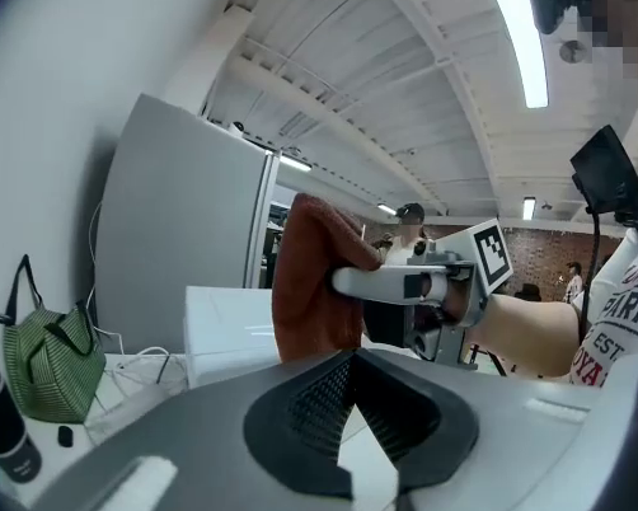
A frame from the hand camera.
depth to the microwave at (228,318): 285 mm
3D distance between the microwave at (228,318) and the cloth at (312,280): 212 mm
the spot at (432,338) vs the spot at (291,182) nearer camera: The spot at (432,338)
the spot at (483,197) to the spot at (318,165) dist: 3641 mm
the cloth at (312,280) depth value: 144 mm
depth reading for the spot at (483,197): 3135 mm
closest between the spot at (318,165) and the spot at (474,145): The spot at (474,145)
